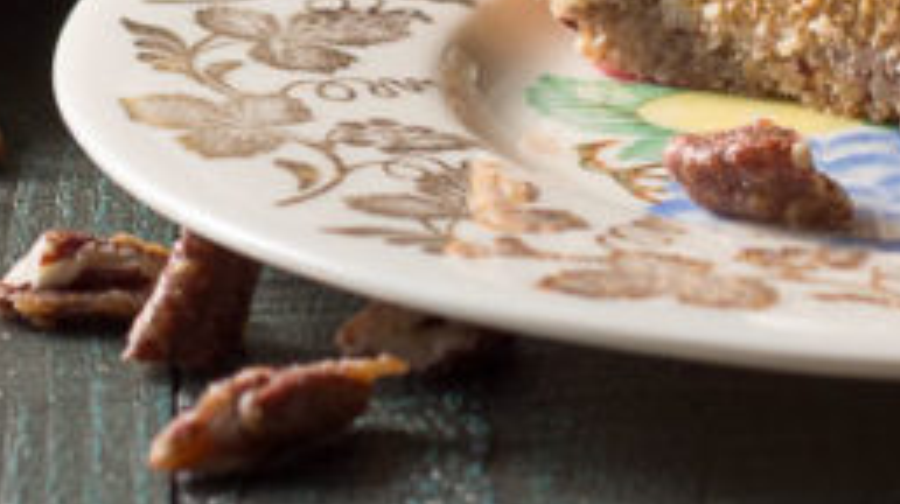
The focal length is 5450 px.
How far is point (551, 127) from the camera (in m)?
0.600
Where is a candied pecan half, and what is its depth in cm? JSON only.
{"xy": [267, 414], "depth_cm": 53.9}
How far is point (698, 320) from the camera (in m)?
0.528
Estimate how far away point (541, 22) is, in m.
0.624
